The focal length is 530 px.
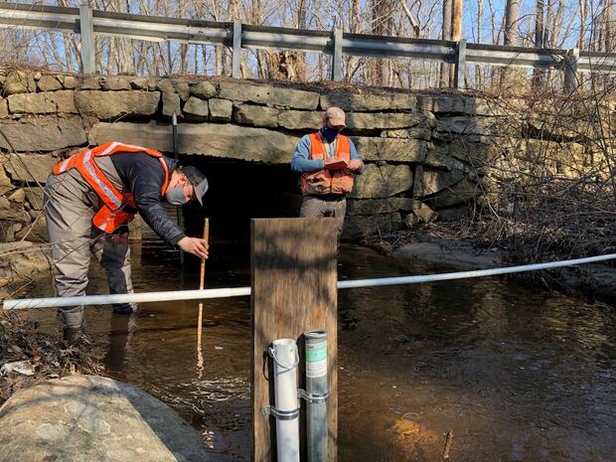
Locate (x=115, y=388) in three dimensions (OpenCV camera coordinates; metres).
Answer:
(-1.06, 0.87, 2.95)

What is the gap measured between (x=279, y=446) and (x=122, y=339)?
2.79 m

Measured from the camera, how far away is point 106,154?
3.94 meters

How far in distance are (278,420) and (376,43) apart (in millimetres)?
8472

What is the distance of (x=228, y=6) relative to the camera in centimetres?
2041

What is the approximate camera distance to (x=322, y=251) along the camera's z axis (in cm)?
219

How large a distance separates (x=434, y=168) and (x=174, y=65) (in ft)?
67.9

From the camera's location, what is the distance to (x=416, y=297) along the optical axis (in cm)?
608

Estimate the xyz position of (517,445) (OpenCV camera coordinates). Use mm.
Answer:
(1162, 1192, 2959)

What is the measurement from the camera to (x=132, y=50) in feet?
78.6

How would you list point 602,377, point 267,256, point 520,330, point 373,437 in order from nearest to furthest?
point 267,256 → point 373,437 → point 602,377 → point 520,330

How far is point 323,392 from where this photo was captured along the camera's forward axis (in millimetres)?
2186

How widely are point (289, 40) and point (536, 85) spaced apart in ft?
16.3

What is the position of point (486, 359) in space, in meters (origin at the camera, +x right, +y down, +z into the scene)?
(1.41, 1.01, 4.22)

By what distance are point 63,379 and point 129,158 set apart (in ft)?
5.38

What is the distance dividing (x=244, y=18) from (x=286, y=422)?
783 inches

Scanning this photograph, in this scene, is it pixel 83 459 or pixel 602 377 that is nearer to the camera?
pixel 83 459

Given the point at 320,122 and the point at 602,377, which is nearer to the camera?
the point at 602,377

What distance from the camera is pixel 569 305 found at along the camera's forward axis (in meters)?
5.72

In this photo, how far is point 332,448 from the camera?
2312 mm

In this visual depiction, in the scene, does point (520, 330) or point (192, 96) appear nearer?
point (520, 330)

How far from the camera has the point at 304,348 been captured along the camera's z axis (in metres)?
2.18

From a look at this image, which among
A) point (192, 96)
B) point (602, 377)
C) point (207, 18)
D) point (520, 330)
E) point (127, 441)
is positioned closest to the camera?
point (127, 441)
